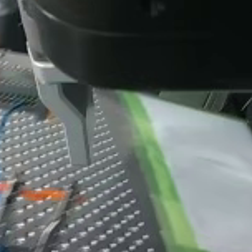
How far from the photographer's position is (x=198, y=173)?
704mm

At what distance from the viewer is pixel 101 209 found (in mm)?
528

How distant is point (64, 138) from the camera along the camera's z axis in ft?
2.079

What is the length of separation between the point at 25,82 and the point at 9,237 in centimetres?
15.4

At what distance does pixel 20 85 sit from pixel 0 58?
0.025 metres

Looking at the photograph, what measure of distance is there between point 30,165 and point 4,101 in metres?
0.204

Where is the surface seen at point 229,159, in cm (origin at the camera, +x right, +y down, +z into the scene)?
(16.5, 5.4, 79.5)

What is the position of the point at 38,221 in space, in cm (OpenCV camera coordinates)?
(-8.1, 8.9, 47.5)

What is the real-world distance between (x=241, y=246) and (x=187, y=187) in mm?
108

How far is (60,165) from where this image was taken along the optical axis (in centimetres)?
57.7

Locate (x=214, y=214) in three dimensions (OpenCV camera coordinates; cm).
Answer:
(10.9, 10.9, 61.5)

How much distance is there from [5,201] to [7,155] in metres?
0.344

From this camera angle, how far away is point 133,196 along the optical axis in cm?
57.6

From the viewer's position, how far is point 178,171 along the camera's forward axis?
0.677 meters

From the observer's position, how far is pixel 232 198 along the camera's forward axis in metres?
0.682

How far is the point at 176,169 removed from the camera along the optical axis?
26.74 inches

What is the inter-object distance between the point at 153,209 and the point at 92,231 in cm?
9.8

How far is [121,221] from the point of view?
0.526m
